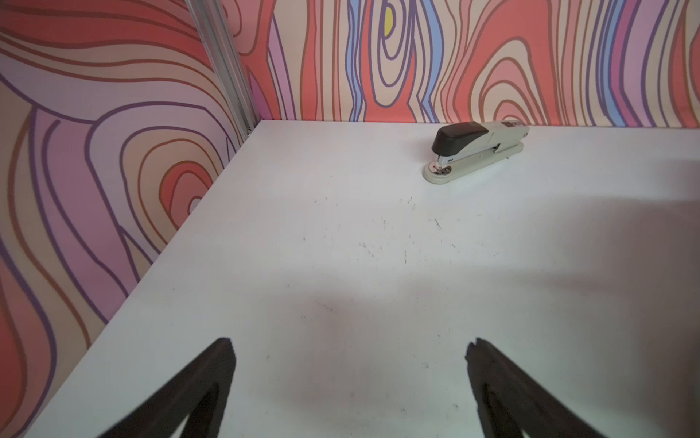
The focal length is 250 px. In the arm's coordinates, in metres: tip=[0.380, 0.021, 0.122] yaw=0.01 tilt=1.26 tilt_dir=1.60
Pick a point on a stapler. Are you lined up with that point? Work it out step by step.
Stapler: pixel (477, 150)
Where the gripper would land if lowered vertically: (361, 410)
Offset right in the picture ≈ 0.150 m
Offset up in the picture ≈ 0.232 m
Picture right, in the arm's axes = (cos(yaw), sin(yaw)) = (cos(0.01), sin(0.01)) = (1.000, 0.010)
Picture up, in the arm's axes = (-sin(yaw), cos(yaw)) = (-0.010, 1.000)
Move = offset right * picture right + offset up * picture up = 0.150 * (1.000, 0.010) + 0.232 * (-0.010, 1.000) = (0.148, 0.234) m
Goal = tip + move = (0.380, 0.021) + (0.148, 0.234) = (0.528, 0.255) m
Distance to move = sqrt(0.148^2 + 0.234^2) = 0.277 m
Lined up (within 0.02 m)? 0.277 >= 0.02, so no
